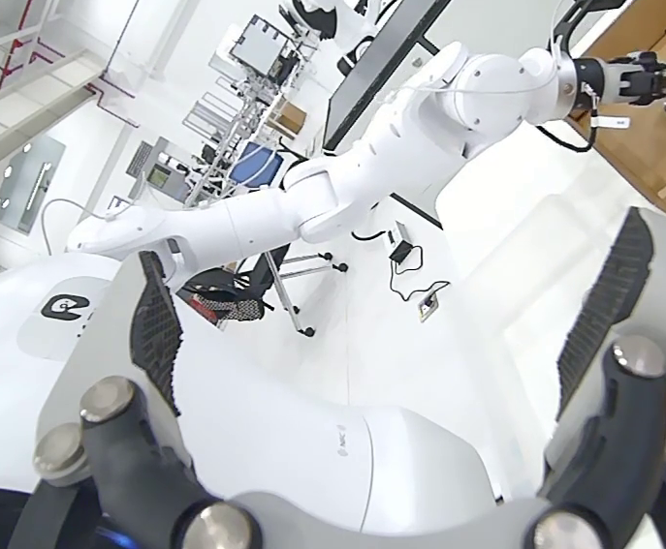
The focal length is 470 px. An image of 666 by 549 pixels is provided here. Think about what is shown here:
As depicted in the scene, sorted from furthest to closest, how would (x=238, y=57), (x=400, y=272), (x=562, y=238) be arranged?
(x=238, y=57), (x=400, y=272), (x=562, y=238)

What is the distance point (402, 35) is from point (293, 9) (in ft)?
3.843

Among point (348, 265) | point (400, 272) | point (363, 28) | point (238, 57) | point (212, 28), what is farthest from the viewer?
point (212, 28)

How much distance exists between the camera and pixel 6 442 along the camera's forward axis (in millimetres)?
348

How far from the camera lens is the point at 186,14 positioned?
18.467 feet

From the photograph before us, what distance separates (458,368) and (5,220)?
651.6 cm

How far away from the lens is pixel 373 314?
9.201 ft

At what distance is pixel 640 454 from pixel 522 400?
1.690 ft

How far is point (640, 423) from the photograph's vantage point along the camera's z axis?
0.208ft

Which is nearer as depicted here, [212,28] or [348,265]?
[348,265]

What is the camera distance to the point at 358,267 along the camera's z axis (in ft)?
10.866

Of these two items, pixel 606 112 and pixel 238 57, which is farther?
pixel 238 57

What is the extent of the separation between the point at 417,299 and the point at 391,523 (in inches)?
75.94

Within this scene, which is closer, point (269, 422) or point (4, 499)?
point (4, 499)

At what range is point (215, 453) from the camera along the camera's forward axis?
0.430m

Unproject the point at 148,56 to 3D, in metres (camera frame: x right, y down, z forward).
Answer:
(-2.361, -2.741, 5.957)

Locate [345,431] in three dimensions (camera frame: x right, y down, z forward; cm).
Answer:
(1.0, 17.1, 52.7)

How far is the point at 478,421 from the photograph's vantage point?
5.270ft

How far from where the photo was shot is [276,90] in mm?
4459

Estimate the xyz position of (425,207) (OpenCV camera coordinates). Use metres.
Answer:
(0.236, -0.179, 1.253)

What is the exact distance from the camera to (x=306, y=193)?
1.891ft

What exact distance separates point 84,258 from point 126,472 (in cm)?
48.2

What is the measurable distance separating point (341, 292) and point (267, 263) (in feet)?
1.903
